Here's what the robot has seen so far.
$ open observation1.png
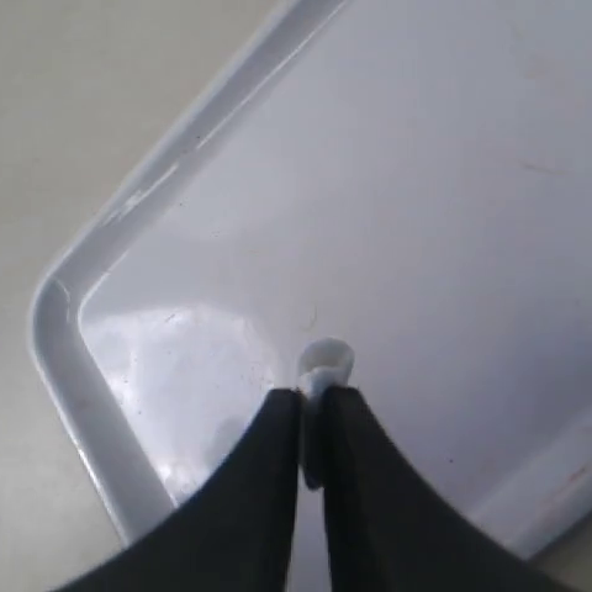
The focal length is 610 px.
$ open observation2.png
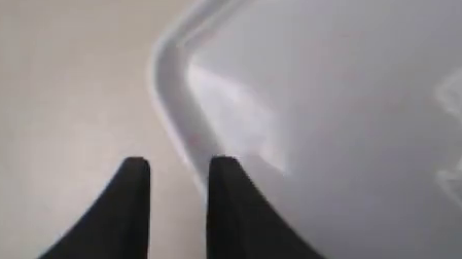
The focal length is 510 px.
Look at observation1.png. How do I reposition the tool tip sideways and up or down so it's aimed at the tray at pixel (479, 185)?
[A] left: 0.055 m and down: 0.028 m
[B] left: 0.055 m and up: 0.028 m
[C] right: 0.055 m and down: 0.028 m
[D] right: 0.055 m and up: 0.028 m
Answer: D
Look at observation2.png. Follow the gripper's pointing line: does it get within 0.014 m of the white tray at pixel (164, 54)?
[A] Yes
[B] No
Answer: B
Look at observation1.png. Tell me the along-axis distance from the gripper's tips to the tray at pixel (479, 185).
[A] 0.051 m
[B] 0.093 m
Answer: B
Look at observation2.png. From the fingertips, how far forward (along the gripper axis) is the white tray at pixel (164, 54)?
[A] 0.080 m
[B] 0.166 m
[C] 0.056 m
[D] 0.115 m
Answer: B
